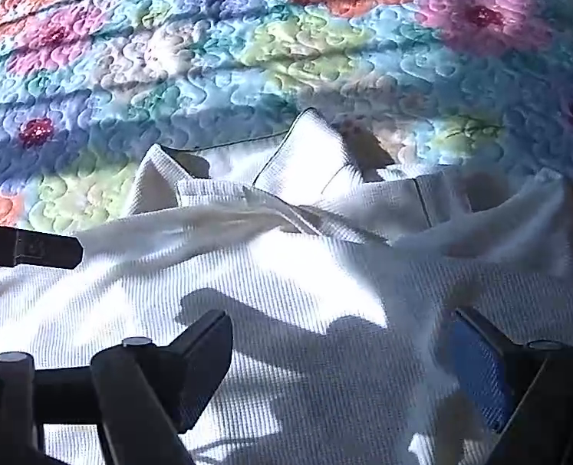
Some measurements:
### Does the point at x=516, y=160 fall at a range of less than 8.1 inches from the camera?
No.

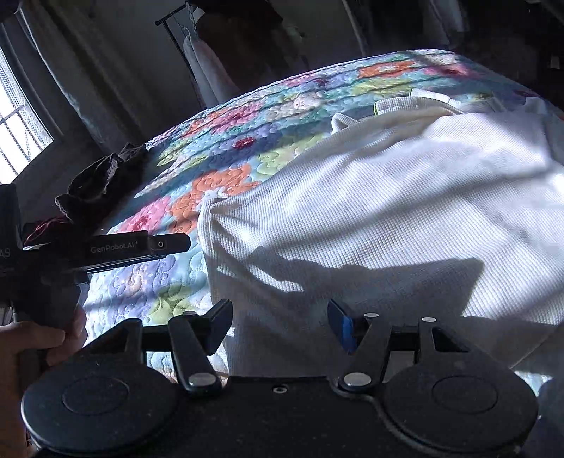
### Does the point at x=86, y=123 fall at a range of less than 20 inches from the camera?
No.

